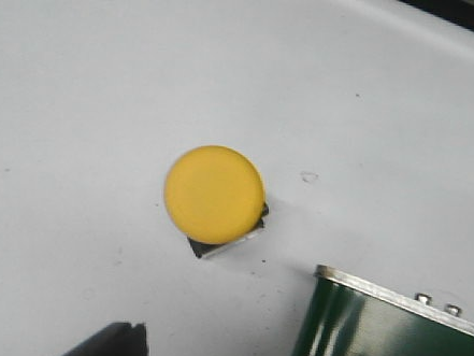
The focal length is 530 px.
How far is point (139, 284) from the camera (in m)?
0.267
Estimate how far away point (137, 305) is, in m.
0.265
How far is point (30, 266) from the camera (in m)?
0.260
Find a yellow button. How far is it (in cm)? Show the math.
Position in the image: (213, 185)
Edge pixels: (164, 195), (263, 195)
Span in the image = 263 - 164 = 99 px
Real span ~ 3.8 cm
Distance from the camera = focal length * real span / span in the image = 530 * 3.8 / 99 = 20.3 cm
